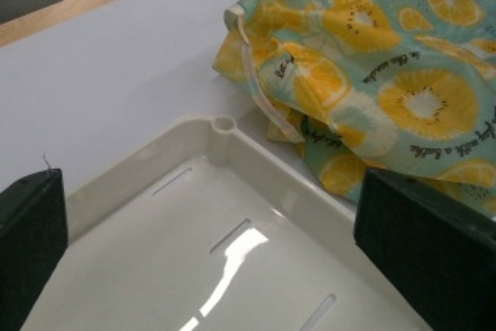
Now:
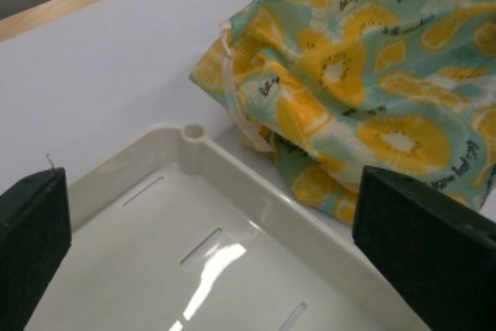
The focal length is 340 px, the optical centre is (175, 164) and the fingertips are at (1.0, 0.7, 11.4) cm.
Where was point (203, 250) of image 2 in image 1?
[229, 242]
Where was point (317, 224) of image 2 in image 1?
[348, 213]
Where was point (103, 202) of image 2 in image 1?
[134, 191]
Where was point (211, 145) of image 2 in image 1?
[241, 136]
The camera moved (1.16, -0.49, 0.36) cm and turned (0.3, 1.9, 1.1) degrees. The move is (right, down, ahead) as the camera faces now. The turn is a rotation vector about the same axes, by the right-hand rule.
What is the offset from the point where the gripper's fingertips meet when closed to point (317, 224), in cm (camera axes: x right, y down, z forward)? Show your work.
In image 1: (348, 213)
Lens distortion: small
Without the rotation = (348, 213) rotated by (-0.3, -1.9, -1.1) degrees = (335, 211)
Shift in x = 335 - 317 = 18 px
Pixels from centre = 335 - 175 = 160 px
Depth = (focal length · move right - pixels from centre · move ahead) / shift = (340 · 1.16 - 160 · 0.36) / 18 = (394.4 - 57.6) / 18 = 336.8 / 18 = 18.7 cm
Right of the camera = (x - centre x) · depth / focal length = (317 - 175) · 18.7 / 340 = 7.8 cm
Down from the camera = (y - centre y) · depth / focal length = (224 - 164) · 18.7 / 340 = 3.3 cm
Offset = (right, down, depth) - fingertips = (7.8, 3.3, 18.7) - (1.0, 0.7, 11.4) = (6.8, 2.6, 7.3) cm
Is that point where the fingertips would close? no
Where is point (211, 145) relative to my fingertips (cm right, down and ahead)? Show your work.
In image 1: (241, 136)
Lens distortion: small
Without the rotation = (241, 136) rotated by (-0.3, -1.9, -1.1) degrees = (229, 137)
Shift in x = 229 - 211 = 18 px
Pixels from centre = 229 - 175 = 54 px
Depth = (focal length · move right - pixels from centre · move ahead) / shift = (340 · 1.16 - 54 · 0.36) / 18 = (394.4 - 19.44) / 18 = 374.96 / 18 = 20.8 cm
Right of the camera = (x - centre x) · depth / focal length = (211 - 175) · 20.8 / 340 = 2.2 cm
Down from the camera = (y - centre y) · depth / focal length = (145 - 164) · 20.8 / 340 = -1.2 cm
Offset = (right, down, depth) - fingertips = (2.2, -1.2, 20.8) - (1.0, 0.7, 11.4) = (1.2, -1.9, 9.4) cm
Is that point where the fingertips would close? no
